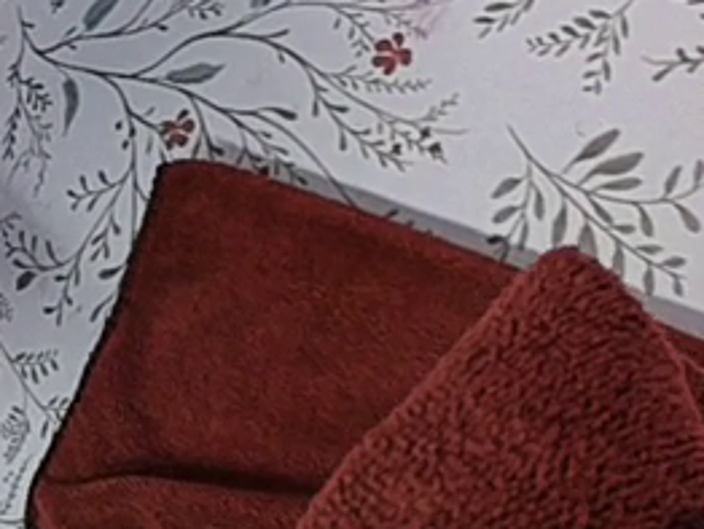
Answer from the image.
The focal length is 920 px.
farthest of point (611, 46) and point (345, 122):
point (345, 122)
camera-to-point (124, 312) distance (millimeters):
301
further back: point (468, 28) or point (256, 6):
point (256, 6)
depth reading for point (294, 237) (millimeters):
272
